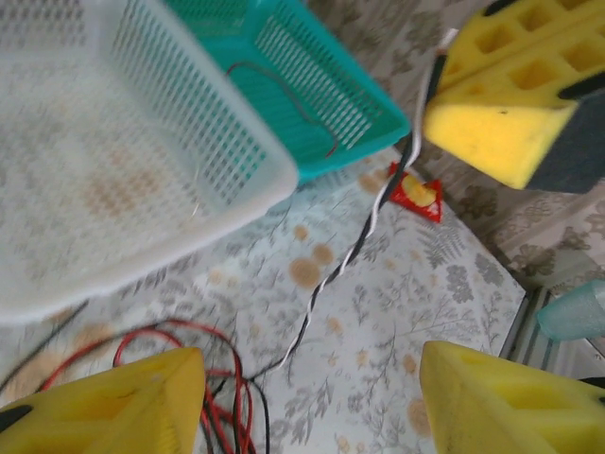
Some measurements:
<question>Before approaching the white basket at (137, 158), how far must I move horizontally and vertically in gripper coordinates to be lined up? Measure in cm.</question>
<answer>18.6 to the left, 3.4 down</answer>
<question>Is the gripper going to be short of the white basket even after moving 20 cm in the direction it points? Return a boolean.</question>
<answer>True</answer>
